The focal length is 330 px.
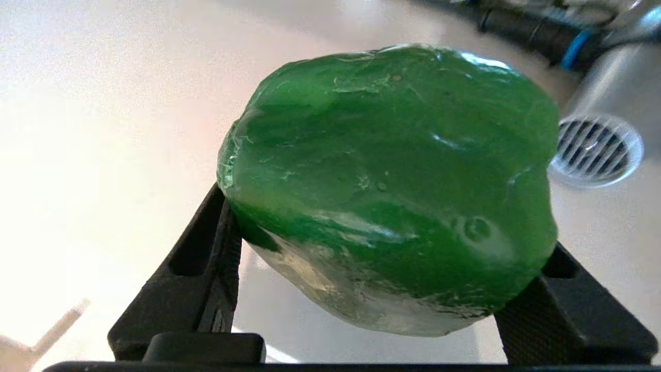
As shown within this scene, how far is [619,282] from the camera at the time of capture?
189mm

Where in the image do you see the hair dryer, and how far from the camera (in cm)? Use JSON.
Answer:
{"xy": [599, 139], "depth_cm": 19.4}

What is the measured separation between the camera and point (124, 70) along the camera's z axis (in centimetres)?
24.8

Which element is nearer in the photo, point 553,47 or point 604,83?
point 604,83

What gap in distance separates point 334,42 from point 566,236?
0.761ft

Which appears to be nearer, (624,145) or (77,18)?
(624,145)

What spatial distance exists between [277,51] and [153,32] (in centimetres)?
10.1

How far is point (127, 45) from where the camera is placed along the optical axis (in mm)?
259

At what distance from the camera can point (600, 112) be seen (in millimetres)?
191

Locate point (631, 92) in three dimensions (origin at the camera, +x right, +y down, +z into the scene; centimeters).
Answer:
(18.2, -5.7, 19.9)

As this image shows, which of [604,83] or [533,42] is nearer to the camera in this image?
[604,83]

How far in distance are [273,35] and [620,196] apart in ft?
0.940

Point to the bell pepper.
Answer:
[392,181]

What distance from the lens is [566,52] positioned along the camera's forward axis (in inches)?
11.31

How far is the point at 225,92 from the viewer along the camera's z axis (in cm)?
24.3

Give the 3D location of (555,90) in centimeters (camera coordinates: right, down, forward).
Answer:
(20.1, -8.7, 29.5)

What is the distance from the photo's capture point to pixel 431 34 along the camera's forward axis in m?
0.320

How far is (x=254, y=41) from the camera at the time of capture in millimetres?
277

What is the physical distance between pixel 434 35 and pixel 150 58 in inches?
9.98
